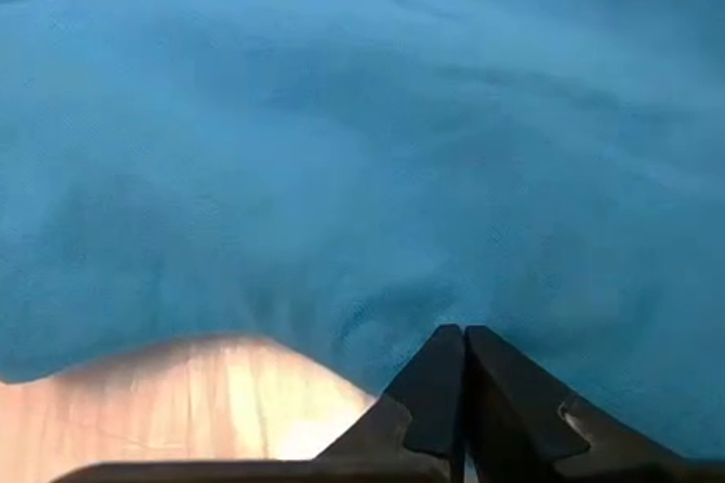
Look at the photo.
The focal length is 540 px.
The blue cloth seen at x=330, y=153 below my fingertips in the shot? no
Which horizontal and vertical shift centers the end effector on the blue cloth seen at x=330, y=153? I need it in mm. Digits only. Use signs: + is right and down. (-30, -35)
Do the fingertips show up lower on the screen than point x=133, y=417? no
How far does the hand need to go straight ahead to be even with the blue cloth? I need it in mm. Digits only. 34
